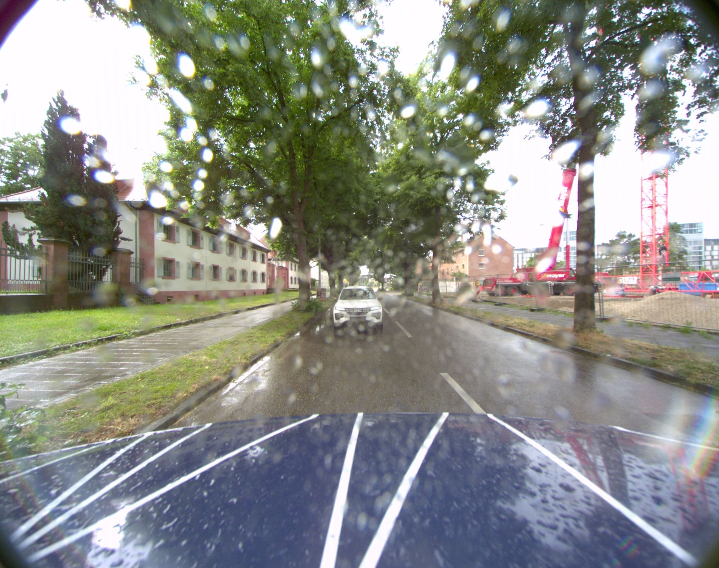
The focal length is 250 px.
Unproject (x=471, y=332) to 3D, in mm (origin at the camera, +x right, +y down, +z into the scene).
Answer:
(3821, 1572, 8708)

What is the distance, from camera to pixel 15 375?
433 centimetres

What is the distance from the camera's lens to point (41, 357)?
5.06 meters

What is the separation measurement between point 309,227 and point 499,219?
13167 millimetres

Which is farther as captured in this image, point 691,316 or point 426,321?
point 691,316

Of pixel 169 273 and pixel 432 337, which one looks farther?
pixel 169 273

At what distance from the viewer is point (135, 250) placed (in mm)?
17751

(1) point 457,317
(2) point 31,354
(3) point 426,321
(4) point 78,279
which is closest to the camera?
(2) point 31,354

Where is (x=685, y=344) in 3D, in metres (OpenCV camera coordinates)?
(8.00, 1.42, 6.23)

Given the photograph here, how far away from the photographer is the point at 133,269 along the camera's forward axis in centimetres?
1779

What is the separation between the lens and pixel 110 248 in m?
15.5

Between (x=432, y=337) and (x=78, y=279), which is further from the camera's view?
(x=78, y=279)

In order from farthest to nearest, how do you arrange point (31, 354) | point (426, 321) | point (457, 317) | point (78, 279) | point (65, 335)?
point (78, 279)
point (457, 317)
point (426, 321)
point (65, 335)
point (31, 354)

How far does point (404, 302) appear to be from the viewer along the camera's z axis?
2252 centimetres

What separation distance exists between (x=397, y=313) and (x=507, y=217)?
1054 centimetres

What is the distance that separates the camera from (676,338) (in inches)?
274

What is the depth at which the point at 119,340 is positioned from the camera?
21.4ft

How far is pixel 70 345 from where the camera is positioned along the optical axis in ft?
19.1

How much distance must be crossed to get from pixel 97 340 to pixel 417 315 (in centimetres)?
1185

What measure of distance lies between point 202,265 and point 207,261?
0.95 meters

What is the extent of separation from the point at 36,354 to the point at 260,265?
3392 cm

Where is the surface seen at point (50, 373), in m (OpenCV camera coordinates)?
(-5.64, 1.58, 4.58)

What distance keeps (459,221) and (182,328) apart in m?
18.9
